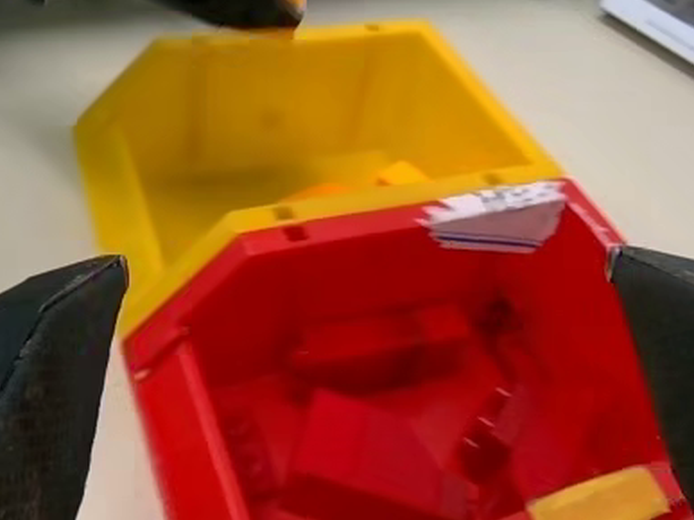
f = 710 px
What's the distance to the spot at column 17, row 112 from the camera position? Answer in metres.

The depth is 0.358 m.

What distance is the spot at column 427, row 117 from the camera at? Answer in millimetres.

The camera is 338 mm from the spot at column 427, row 117.

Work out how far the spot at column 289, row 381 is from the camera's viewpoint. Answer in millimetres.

That's 268 mm.

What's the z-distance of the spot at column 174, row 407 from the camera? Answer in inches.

Maybe 8.5 in.

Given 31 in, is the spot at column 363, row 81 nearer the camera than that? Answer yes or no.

Yes

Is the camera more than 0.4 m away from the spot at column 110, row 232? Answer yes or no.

No

